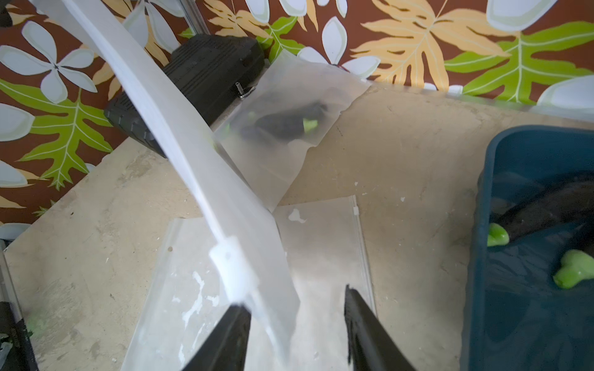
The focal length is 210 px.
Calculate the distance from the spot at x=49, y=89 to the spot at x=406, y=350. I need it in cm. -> Roughly 81.3 cm
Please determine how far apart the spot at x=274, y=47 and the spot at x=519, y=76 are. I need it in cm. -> Roughly 53.2 cm
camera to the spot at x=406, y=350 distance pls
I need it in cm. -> Roughly 22.5 cm
